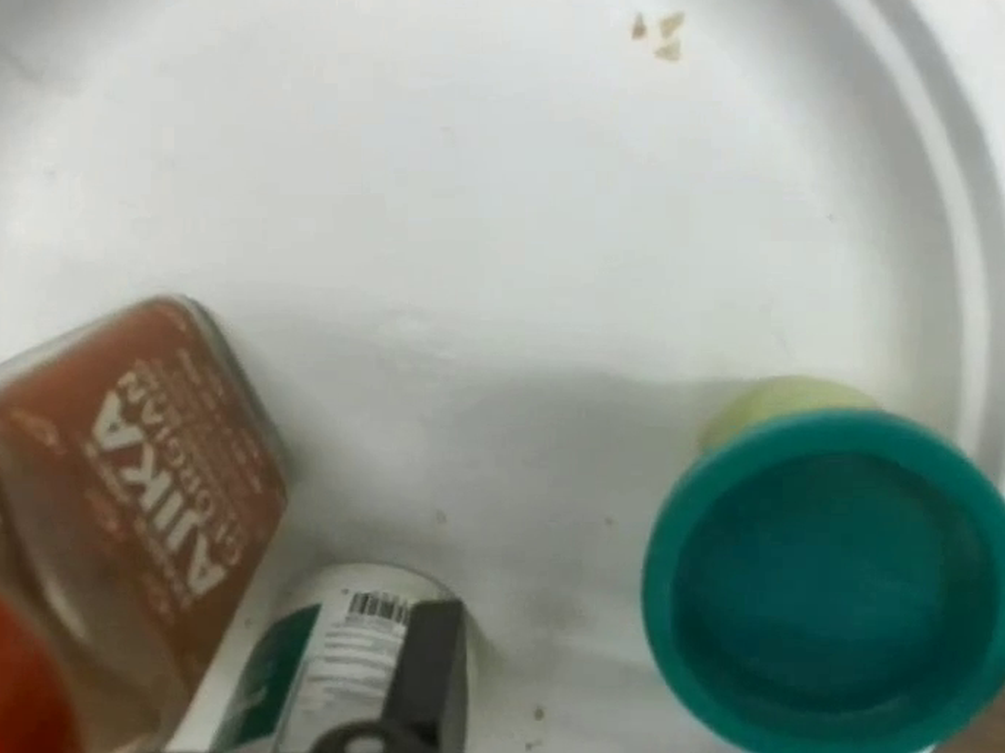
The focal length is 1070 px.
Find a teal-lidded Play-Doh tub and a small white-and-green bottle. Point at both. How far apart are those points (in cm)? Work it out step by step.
Teal-lidded Play-Doh tub: pixel (840, 591), depth ≈ 15.0 cm
Small white-and-green bottle: pixel (325, 663), depth ≈ 16.0 cm
Gap across the image ≈ 7.5 cm
Depth gap = 16.0 − 15.0 = 1.0 cm
Total distance = √(gap across the image² + depth gap²) = √(7.5² + 1.0²) = 7.6 cm
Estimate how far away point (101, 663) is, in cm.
11.4
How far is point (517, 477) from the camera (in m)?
0.20
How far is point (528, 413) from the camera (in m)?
0.19
